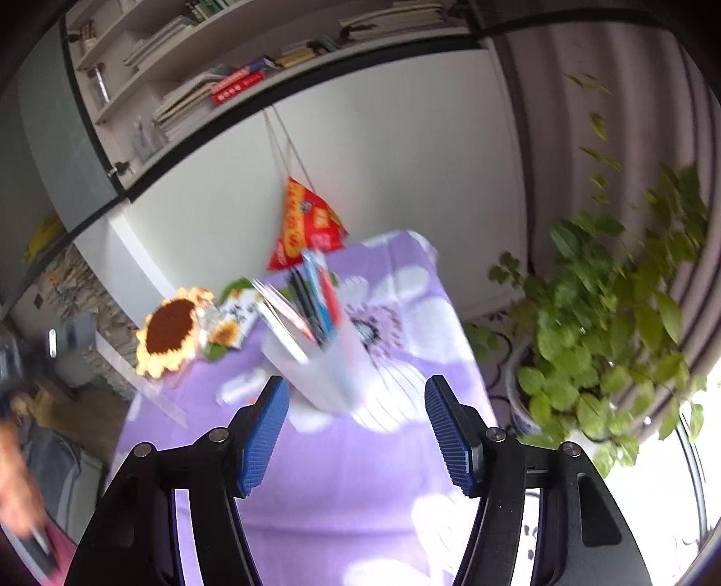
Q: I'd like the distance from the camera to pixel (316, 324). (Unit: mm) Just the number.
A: 240
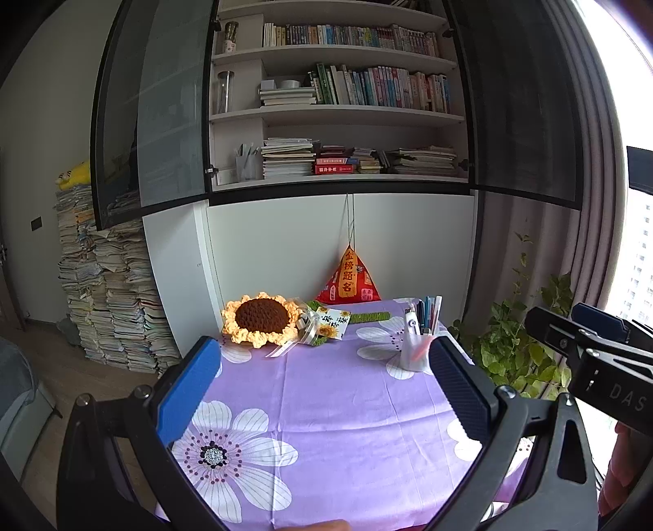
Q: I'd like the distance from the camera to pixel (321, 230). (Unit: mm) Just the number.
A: 868
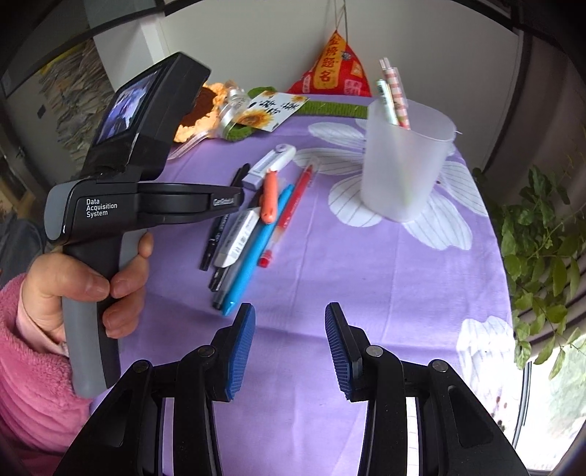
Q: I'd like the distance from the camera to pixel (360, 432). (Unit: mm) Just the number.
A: 111
